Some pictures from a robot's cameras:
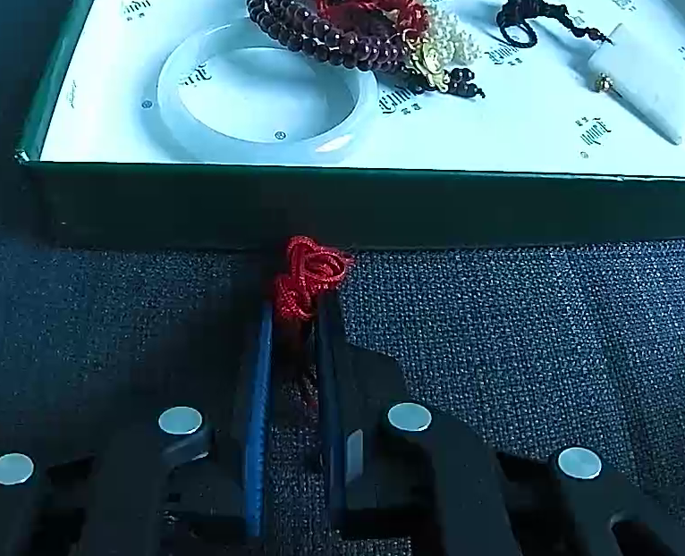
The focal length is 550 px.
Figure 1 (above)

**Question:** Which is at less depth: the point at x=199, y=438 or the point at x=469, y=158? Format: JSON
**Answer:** {"value": "point at x=199, y=438"}

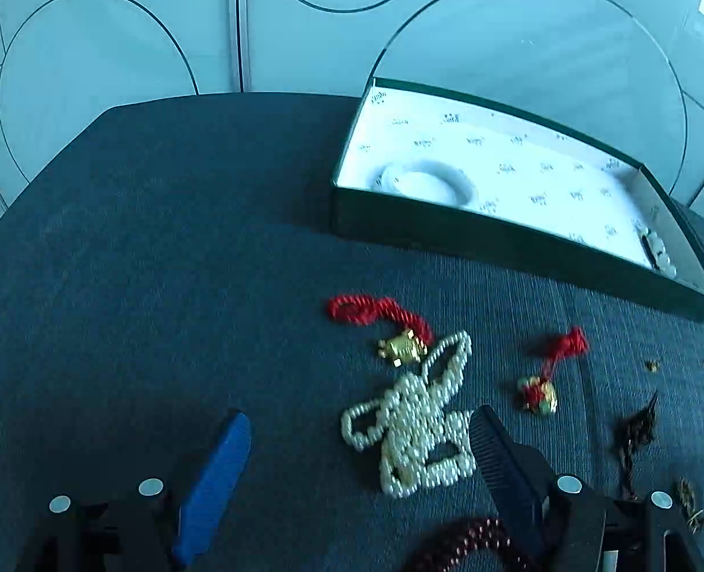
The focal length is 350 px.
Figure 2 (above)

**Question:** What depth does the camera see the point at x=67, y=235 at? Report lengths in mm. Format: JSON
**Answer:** {"value_mm": 202}

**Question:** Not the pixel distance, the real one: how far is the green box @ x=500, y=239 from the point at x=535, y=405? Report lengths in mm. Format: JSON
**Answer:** {"value_mm": 92}

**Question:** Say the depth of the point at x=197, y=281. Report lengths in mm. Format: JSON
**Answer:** {"value_mm": 180}

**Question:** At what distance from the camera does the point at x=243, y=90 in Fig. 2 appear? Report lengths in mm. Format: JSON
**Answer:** {"value_mm": 394}

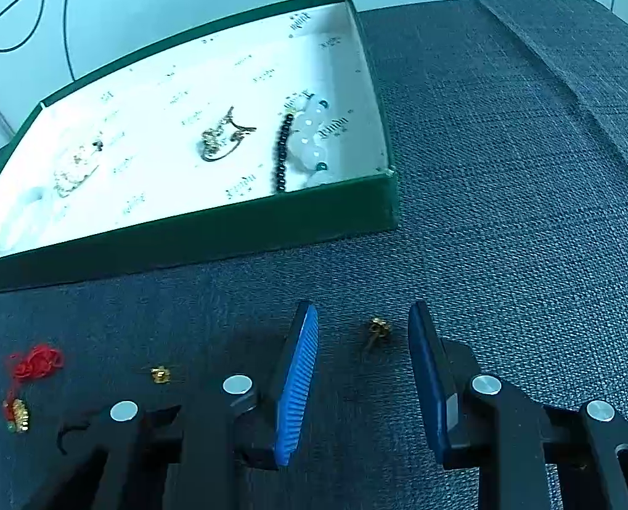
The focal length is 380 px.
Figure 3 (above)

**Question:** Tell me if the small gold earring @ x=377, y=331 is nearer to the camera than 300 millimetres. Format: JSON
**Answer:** {"value": true}

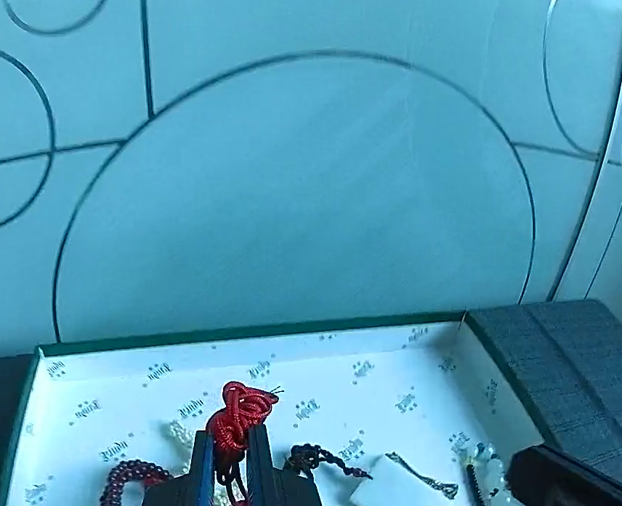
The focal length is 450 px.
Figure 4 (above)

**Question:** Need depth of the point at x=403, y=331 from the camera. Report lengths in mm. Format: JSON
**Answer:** {"value_mm": 339}

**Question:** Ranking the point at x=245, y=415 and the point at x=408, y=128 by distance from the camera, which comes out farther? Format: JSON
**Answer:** {"value": "point at x=408, y=128"}

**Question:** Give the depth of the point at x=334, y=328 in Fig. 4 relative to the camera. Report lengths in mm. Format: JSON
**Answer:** {"value_mm": 322}

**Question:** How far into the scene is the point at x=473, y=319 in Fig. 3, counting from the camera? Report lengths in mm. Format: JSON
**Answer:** {"value_mm": 128}

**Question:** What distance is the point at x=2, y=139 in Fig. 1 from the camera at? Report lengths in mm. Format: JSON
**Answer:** {"value_mm": 147}

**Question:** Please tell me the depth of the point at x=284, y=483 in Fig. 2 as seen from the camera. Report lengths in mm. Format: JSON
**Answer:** {"value_mm": 120}

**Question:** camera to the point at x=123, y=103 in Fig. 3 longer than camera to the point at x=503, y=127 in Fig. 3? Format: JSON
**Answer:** {"value": true}

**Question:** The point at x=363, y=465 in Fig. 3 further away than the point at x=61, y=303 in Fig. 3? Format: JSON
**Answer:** {"value": false}

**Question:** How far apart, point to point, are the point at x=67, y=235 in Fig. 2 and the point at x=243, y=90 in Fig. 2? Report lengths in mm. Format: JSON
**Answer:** {"value_mm": 296}

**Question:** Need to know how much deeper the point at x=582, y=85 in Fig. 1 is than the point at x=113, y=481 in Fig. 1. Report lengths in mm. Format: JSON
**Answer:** {"value_mm": 134}

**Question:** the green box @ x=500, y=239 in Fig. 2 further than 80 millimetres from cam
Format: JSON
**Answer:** {"value": true}

